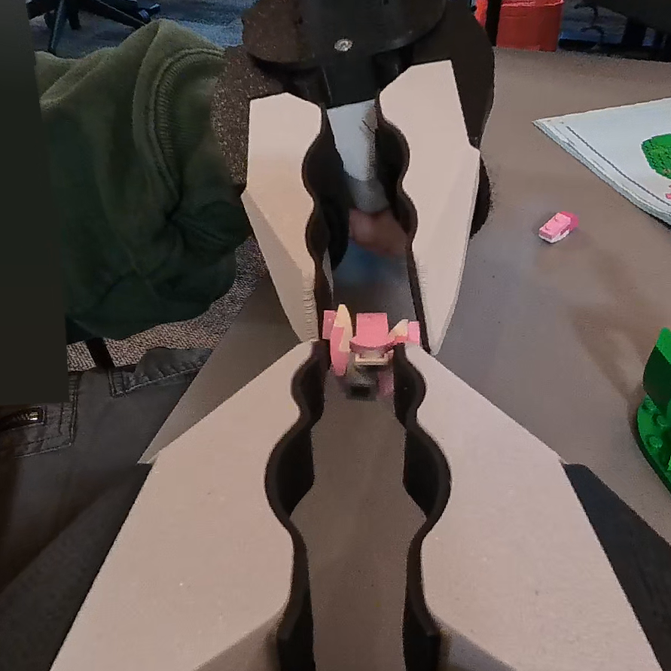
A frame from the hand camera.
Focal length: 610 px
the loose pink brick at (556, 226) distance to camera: 12.4 in
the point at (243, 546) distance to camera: 3.1 in
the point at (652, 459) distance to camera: 8.2 in
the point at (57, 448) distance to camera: 13.2 in
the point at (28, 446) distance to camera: 13.2 in
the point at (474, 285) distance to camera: 11.6 in
